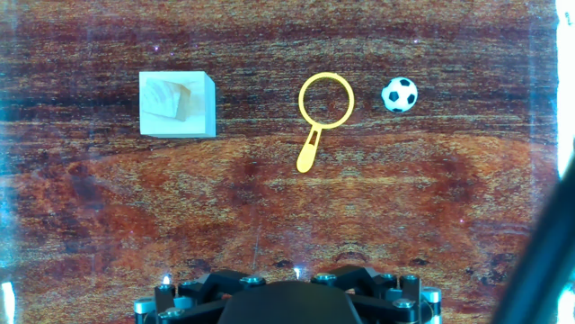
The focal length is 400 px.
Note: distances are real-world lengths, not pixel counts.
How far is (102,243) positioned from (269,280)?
0.179 meters

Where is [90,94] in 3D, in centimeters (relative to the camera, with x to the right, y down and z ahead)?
(-20.9, -7.7, 42.4)

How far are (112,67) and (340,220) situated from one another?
0.941 ft

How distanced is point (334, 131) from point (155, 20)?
0.219 meters

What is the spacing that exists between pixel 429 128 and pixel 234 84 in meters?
0.211

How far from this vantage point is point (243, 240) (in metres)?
0.428

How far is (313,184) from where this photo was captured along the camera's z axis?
1.408 feet

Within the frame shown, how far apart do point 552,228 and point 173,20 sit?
45.5 centimetres

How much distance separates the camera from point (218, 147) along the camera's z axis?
1.401ft

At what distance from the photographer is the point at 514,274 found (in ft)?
1.418

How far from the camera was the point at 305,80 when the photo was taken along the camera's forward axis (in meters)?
0.427

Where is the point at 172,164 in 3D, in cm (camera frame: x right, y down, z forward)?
(-12.5, -0.4, 42.6)

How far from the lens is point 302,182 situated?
429 mm

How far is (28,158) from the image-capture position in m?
0.424

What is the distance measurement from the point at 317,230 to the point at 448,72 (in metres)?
0.216

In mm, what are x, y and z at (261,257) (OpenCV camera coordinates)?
(-31, 95, 428)

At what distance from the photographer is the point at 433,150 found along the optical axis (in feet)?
1.412

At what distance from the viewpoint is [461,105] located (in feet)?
1.410
